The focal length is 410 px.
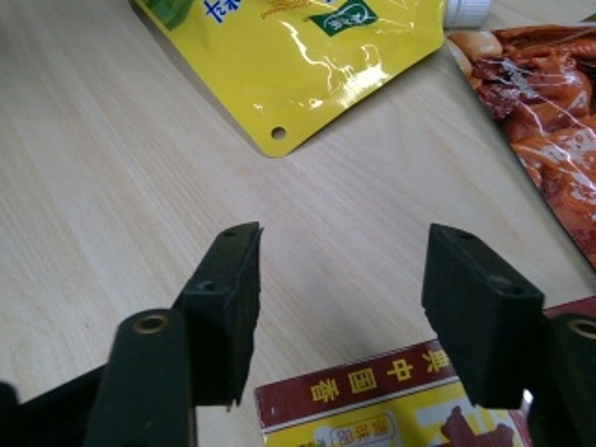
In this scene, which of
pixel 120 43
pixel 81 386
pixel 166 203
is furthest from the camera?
pixel 120 43

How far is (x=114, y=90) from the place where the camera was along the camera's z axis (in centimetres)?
21.7

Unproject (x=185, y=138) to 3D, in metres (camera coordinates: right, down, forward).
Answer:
(-0.054, -0.041, 0.194)

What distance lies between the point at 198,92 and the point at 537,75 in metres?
0.162

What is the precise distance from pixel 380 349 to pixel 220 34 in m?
0.169

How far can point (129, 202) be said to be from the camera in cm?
18.0

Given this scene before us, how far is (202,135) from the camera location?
0.195 m

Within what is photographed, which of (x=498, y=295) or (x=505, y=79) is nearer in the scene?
(x=498, y=295)

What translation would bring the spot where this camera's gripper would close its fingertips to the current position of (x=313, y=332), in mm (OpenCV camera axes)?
(-5, 32, 31)

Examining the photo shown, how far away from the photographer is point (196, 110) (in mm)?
203

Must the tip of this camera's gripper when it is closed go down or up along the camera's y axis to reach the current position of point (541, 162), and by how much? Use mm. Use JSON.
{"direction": "up", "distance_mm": 31}

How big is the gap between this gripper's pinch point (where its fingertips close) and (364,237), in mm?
50

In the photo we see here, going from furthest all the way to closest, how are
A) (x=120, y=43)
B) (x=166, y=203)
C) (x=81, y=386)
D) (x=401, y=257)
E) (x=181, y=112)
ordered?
1. (x=120, y=43)
2. (x=181, y=112)
3. (x=166, y=203)
4. (x=401, y=257)
5. (x=81, y=386)

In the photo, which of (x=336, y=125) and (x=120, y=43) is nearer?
(x=336, y=125)

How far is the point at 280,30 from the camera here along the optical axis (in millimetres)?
200

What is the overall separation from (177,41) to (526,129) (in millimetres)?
175

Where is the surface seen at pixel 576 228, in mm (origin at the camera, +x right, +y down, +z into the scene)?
(103, 2, 148)

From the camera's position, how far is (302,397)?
11.4 centimetres

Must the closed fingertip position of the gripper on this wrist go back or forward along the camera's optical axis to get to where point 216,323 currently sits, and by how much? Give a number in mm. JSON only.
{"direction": "back", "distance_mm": 44}

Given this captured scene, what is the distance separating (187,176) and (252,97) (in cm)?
4.8

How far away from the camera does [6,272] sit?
0.169 metres

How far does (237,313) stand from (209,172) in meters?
0.122

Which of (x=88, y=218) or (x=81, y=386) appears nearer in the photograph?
(x=81, y=386)

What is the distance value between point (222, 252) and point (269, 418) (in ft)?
0.183

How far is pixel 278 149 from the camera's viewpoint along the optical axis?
0.599 feet

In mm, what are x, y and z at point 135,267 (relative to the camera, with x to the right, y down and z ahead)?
(-66, 18, 164)

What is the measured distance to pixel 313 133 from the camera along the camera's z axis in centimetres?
18.3
